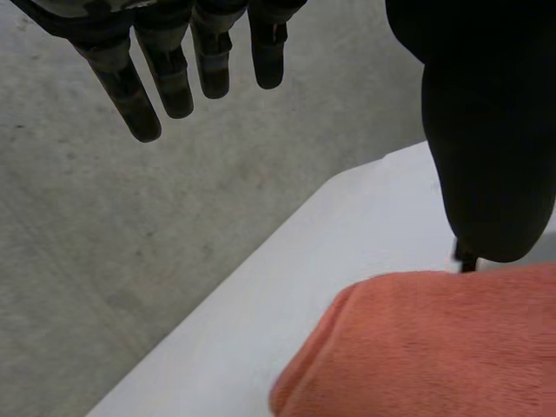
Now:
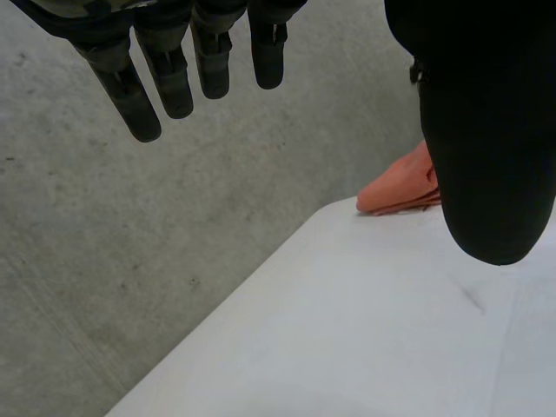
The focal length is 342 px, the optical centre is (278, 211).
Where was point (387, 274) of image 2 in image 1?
[402, 235]
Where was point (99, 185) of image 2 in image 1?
[110, 153]
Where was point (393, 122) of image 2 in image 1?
[406, 89]
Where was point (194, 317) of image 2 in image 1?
[208, 283]
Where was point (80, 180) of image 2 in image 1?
[90, 147]
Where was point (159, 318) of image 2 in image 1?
[174, 284]
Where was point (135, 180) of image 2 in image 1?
[145, 147]
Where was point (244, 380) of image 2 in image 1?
[260, 339]
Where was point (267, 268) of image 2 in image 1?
[279, 235]
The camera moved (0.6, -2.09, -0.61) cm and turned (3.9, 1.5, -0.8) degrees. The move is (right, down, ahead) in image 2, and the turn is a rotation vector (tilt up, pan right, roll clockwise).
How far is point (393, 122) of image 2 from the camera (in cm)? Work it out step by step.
Match in image 1: (406, 89)
Lens distortion: small
With the camera's turn undone = (406, 89) rotated by (-3.9, -1.5, 0.8) degrees = (395, 117)
Parallax in y = 117 − 122 = -5 px, too small to triangulate
Depth by eye ≈ 137.2 cm
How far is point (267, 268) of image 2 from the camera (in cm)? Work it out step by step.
Match in image 1: (279, 235)
Lens distortion: small
With the camera's turn undone = (279, 235) rotated by (-3.9, -1.5, 0.8) degrees = (270, 259)
Parallax in y = 259 − 268 = -9 px, too small to triangulate
Depth by eye ≈ 76.3 cm
